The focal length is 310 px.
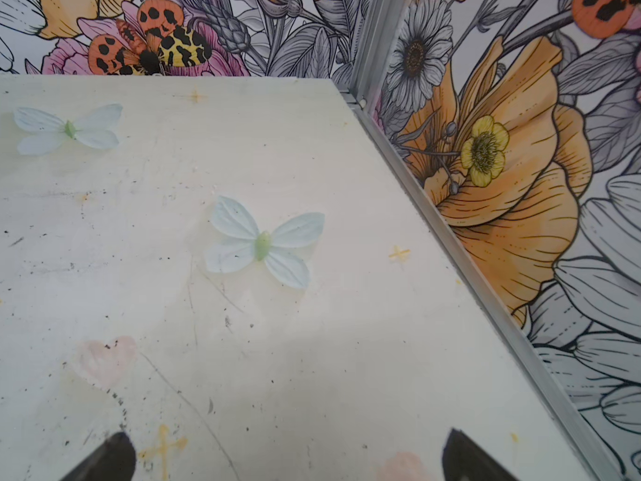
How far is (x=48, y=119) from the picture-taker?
31.4 centimetres

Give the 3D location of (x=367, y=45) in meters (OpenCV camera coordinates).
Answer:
(0.065, -0.265, 0.494)

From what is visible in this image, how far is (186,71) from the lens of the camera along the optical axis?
442mm

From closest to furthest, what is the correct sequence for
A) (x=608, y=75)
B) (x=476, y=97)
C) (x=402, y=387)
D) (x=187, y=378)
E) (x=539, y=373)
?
(x=187, y=378) < (x=402, y=387) < (x=608, y=75) < (x=539, y=373) < (x=476, y=97)

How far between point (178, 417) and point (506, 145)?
1.192 feet

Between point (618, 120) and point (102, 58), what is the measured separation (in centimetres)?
53.0

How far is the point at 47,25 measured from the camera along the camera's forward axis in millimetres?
353

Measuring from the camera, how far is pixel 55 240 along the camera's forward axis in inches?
8.92

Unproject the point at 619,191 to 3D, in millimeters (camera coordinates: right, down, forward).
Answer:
(218, -32, 260)

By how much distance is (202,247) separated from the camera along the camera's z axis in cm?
25.3

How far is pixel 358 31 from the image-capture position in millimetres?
492

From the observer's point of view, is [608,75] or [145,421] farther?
[608,75]

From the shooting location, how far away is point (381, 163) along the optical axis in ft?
1.261

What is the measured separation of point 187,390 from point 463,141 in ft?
1.218

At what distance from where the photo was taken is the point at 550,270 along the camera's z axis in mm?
307

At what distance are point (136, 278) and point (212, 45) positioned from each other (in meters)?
0.345

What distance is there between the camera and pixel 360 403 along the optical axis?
0.666 ft

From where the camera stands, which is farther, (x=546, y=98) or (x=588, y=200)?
(x=546, y=98)

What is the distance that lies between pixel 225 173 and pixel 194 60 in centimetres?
22.1

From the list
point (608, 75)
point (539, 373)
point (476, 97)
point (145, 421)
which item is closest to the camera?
point (145, 421)

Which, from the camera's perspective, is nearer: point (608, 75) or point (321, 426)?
point (321, 426)

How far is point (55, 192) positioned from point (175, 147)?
0.118 metres

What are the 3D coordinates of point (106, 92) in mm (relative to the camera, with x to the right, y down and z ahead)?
(-258, -166, 365)
